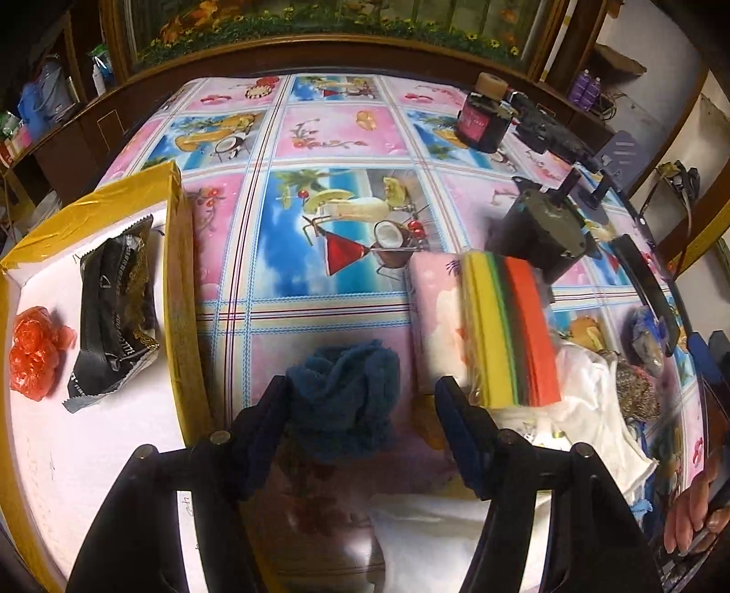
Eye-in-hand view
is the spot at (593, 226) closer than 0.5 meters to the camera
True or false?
true

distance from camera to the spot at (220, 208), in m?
0.189

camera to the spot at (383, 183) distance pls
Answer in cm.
21.8

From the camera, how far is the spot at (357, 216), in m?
0.198

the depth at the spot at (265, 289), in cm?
16.3

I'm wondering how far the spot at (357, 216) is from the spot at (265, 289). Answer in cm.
8.5

